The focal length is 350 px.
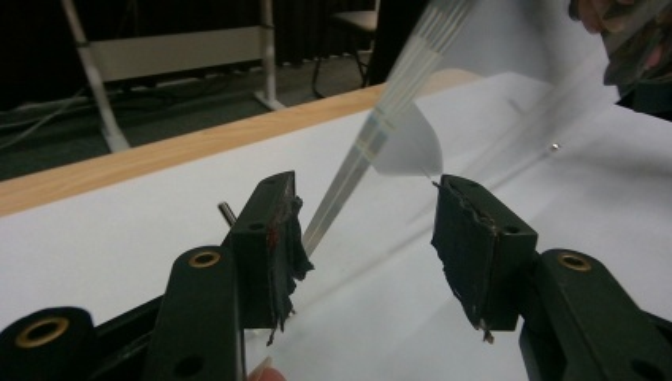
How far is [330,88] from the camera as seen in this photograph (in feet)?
7.45

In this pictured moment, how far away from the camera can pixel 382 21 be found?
1255mm

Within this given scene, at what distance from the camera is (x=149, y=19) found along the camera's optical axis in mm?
1700

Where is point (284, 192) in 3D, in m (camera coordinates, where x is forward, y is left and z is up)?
(0.095, 0.014, -0.001)

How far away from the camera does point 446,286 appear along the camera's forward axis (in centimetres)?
20.5

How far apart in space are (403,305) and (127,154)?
0.29 meters

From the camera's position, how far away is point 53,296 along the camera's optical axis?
0.593ft

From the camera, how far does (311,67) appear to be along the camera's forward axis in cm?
258.0

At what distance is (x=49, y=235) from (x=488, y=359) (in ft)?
0.87

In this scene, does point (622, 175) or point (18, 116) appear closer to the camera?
point (622, 175)

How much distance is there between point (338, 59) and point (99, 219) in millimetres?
2773

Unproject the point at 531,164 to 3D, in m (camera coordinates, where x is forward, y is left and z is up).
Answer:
(0.332, -0.189, 0.026)

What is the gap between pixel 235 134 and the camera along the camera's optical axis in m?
0.37

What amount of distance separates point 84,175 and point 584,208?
41.9cm

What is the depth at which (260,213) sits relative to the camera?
0.270 feet

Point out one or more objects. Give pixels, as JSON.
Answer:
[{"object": "sheet", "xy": [397, 143]}]

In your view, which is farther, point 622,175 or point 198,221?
point 622,175

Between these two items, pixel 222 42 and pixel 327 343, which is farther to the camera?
pixel 222 42
